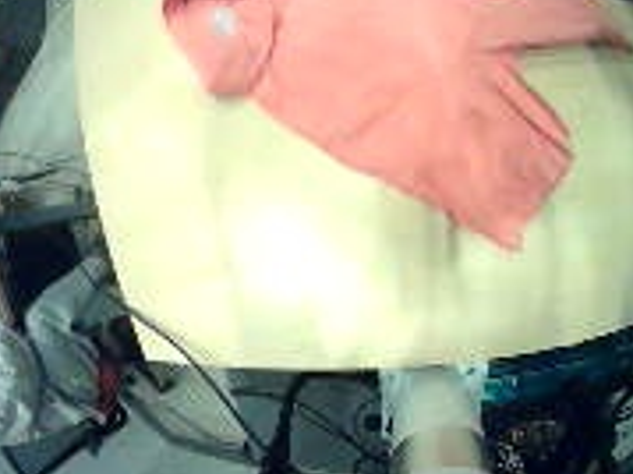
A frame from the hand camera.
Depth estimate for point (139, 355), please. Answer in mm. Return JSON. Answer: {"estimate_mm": 1254}
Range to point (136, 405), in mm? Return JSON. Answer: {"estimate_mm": 1469}
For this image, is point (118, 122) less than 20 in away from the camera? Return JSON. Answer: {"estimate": true}
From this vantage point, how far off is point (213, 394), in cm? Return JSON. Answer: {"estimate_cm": 126.9}
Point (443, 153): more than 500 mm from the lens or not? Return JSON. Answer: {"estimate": false}
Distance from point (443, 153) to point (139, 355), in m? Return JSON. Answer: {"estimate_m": 1.737}
